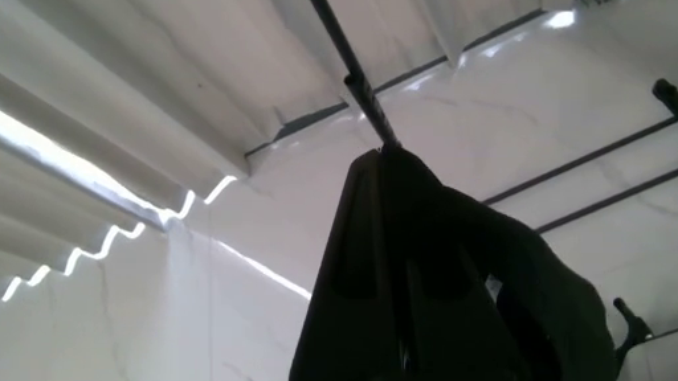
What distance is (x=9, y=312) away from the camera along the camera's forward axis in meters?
1.970

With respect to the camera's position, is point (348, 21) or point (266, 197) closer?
point (348, 21)

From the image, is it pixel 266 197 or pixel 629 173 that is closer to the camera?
pixel 629 173

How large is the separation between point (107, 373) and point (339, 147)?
1.172m

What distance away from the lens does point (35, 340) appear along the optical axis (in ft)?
5.968

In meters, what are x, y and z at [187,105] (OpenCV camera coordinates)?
(-0.532, -0.301, 1.507)

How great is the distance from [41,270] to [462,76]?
78.86 inches

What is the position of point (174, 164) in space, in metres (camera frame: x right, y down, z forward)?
(-0.612, -0.097, 1.604)

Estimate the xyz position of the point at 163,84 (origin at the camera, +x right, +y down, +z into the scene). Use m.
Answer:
(-0.579, -0.353, 1.413)

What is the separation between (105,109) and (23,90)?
211mm

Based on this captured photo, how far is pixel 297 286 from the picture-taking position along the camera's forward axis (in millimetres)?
1415

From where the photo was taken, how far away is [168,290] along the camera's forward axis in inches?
64.48

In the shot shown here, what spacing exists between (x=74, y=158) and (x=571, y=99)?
162.3cm

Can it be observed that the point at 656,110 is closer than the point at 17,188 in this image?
Yes

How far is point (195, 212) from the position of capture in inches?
69.55

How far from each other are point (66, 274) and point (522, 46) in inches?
82.23

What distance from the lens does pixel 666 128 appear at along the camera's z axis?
1144mm

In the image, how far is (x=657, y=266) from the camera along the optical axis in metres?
1.014

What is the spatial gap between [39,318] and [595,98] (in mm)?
2306

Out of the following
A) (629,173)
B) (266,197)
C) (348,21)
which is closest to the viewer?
(629,173)

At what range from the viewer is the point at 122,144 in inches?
56.26

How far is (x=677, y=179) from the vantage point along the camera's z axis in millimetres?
1078

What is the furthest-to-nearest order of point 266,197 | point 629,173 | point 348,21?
point 266,197 → point 348,21 → point 629,173
